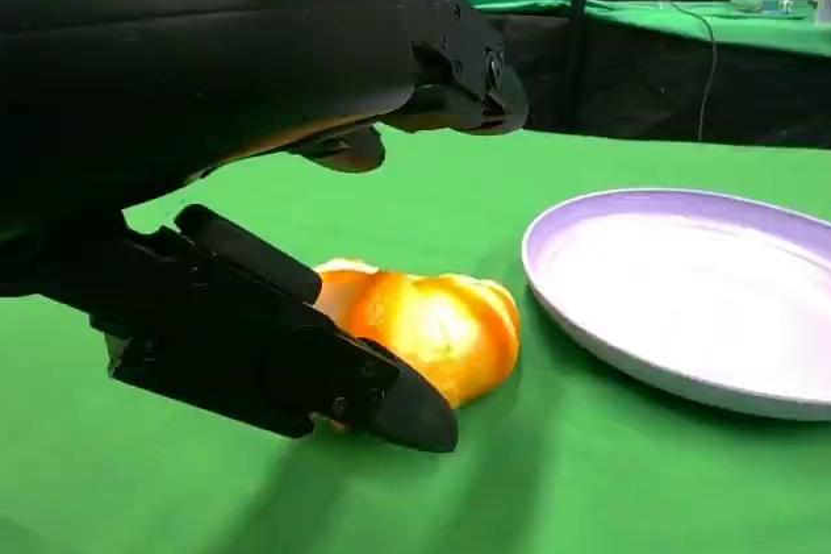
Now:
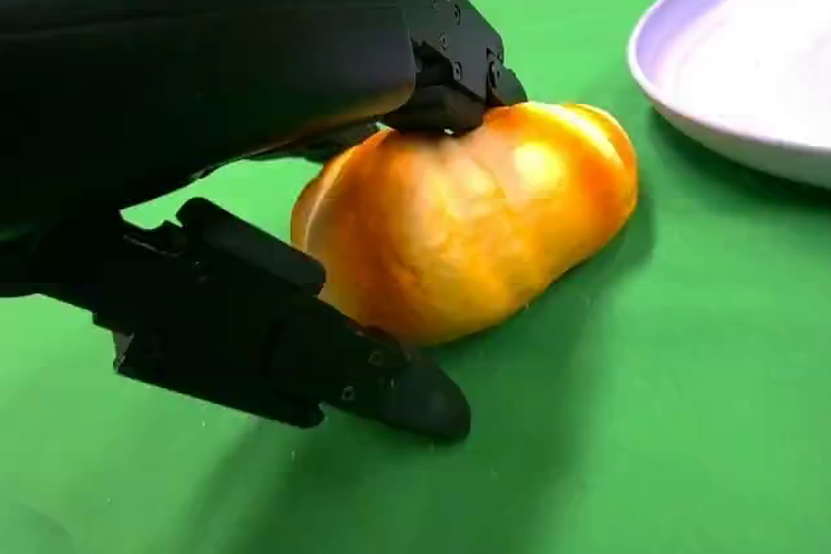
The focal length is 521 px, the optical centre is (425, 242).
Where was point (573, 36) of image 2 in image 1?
[480, 204]
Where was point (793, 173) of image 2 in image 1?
[603, 356]
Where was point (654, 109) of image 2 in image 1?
[529, 284]
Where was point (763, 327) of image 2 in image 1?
[573, 446]
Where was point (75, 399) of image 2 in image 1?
[11, 415]
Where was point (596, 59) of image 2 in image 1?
[494, 231]
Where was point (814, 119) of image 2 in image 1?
[620, 321]
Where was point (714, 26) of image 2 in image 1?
[575, 238]
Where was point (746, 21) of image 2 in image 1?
[594, 240]
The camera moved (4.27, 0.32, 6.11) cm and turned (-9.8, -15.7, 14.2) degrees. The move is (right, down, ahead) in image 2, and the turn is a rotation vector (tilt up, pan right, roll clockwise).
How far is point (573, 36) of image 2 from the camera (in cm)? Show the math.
Same point in image 1: (480, 204)
Lens distortion: small
With the camera's turn undone = (480, 204) rotated by (9.8, 15.7, -14.2) degrees = (611, 74)
Parallax in x = 611 - 573 = 38 px
Pixels from centre = 611 - 425 = 186 px
Depth = (focal length × move right - pixels from centre × move ahead) / parallax = (521 × 4.27 - 186 × 6.11) / 38 = (2224.67 - 1136.46) / 38 = 1088.21 / 38 = 28.6 cm
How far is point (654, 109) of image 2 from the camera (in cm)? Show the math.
Same point in image 1: (529, 284)
Lens distortion: small
With the camera's turn undone = (529, 284) rotated by (9.8, 15.7, -14.2) degrees = (687, 146)
Parallax in y = 146 - 109 = 37 px
Pixels from centre = 146 - 242 = -96 px
Depth = (focal length × move down - pixels from centre × move ahead) / parallax = (521 × 0.32 - (-96) × 6.11) / 37 = (166.72 - (-586.56)) / 37 = 753.28 / 37 = 20.4 cm
